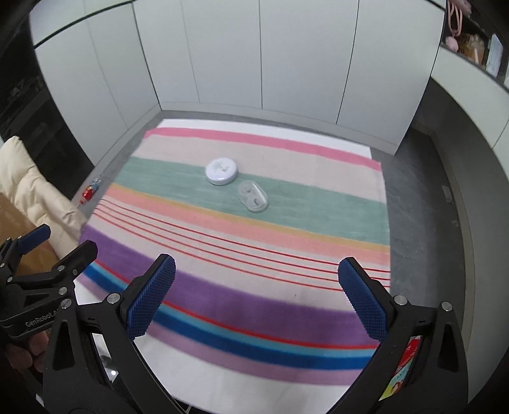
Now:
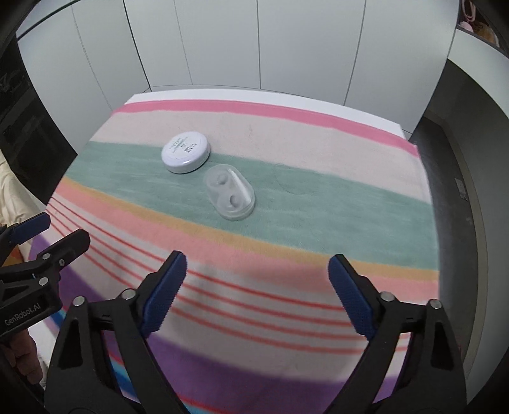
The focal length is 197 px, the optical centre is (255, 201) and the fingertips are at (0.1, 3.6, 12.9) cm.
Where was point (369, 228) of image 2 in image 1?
[337, 218]
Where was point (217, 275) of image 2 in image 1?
[247, 243]
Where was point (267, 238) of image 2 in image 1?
[276, 222]
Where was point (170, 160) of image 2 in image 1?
[213, 177]
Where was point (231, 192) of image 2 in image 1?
[254, 196]
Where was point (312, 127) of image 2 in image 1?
[303, 154]
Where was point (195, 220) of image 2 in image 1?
[232, 213]
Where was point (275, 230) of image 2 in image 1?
[280, 218]
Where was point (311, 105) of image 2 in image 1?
[303, 137]
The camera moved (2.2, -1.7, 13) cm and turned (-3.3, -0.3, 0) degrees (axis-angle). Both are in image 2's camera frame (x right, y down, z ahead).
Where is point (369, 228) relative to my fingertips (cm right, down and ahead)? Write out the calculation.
Match in image 1: (337, 218)
Lens distortion: too large to triangulate
Depth ≈ 16.5 cm
Right of the camera ≈ 10.9 cm
Down from the camera ≈ 2.6 cm
From the fingertips = (right, down, depth) − fingertips = (10.9, 2.6, 16.5) − (0.1, 3.6, 12.9) = (10.8, -1.0, 3.6) cm
Would closing now pinch that exact spot? no
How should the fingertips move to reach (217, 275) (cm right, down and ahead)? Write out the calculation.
Match in image 1: (247, 243)
Lens distortion: too large to triangulate
Depth ≈ 15.1 cm
Right of the camera ≈ -3.1 cm
Down from the camera ≈ 6.1 cm
From the fingertips = (right, down, depth) − fingertips = (-3.1, 6.1, 15.1) − (0.1, 3.6, 12.9) = (-3.2, 2.5, 2.2) cm
Would closing now pinch that exact spot? no
